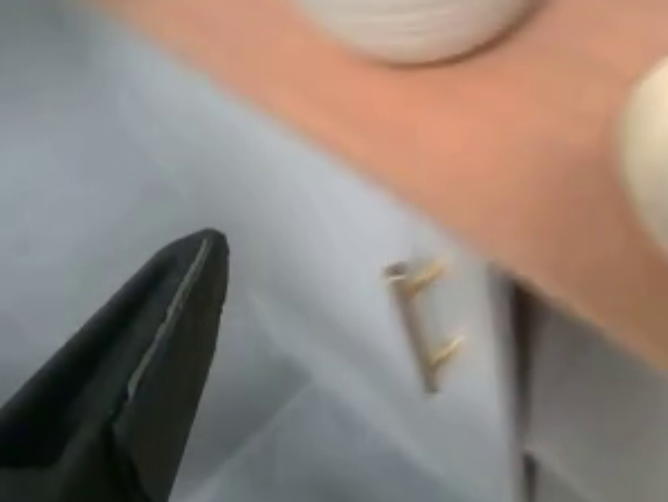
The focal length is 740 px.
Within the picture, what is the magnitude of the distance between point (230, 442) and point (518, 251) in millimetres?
826

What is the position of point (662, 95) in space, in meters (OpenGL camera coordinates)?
(0.149, 0.071, -0.316)

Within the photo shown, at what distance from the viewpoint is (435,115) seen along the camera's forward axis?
37.3cm

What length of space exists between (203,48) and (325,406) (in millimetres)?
700

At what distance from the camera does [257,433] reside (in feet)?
3.481

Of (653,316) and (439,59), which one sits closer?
(653,316)

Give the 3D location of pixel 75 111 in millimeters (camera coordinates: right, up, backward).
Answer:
(-257, 141, -805)

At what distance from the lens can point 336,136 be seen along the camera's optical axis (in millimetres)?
385

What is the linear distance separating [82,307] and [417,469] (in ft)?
1.540

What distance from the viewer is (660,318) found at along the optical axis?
0.911ft

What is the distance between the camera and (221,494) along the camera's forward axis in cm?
103.1

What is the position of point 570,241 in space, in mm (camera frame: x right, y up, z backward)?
(103, 4, -309)

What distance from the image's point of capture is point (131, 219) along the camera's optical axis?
92.3 centimetres

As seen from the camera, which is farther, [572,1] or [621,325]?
[572,1]

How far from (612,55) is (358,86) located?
0.133 m

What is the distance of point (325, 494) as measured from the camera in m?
0.981

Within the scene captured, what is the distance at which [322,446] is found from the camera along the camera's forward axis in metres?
1.016

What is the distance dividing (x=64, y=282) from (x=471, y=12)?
2.356 feet

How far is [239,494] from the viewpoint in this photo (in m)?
1.021

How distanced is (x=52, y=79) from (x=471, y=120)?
1.776ft
